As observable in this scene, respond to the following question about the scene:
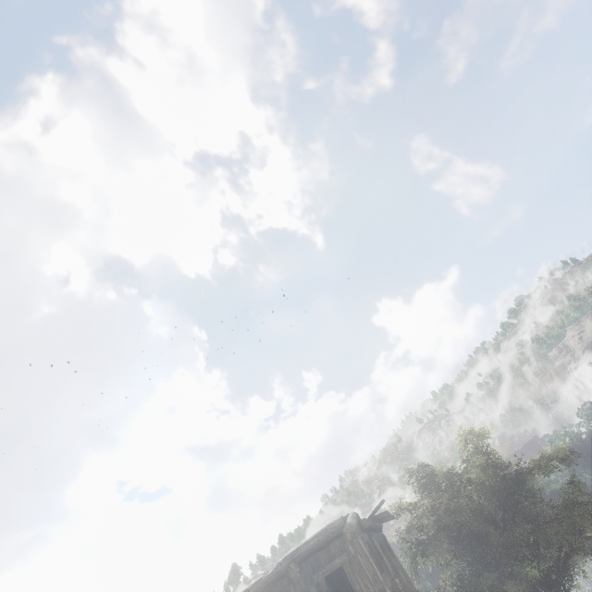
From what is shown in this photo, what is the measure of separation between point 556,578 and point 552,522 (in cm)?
278

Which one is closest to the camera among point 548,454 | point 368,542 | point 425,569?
point 368,542

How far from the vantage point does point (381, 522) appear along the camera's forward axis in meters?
14.3

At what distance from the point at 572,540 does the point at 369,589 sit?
1641 cm

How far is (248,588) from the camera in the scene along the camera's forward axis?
10266mm

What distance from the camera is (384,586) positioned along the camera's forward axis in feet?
30.1

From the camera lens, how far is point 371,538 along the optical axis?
38.0ft

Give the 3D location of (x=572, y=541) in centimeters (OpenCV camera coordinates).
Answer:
(1497, 1331, 1605)

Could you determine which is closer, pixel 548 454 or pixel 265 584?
pixel 265 584

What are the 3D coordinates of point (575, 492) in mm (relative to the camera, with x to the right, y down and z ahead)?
(16646, 11694, 17609)

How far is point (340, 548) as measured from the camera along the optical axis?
1005 cm

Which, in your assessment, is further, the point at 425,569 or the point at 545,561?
the point at 425,569

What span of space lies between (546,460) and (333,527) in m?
16.4

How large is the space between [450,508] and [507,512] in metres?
4.00

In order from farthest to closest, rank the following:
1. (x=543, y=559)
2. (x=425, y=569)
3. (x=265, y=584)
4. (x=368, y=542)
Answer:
(x=425, y=569) → (x=543, y=559) → (x=368, y=542) → (x=265, y=584)

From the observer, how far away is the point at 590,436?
156 ft

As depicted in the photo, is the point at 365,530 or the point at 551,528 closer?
the point at 365,530

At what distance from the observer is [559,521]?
18984 millimetres

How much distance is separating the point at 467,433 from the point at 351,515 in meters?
13.9

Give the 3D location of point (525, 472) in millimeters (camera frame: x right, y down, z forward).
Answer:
(14148, 10846, 18219)

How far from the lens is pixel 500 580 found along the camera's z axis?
17.1 m

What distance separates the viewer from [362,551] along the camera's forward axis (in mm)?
9812

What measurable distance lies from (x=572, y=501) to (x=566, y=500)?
0.27 meters
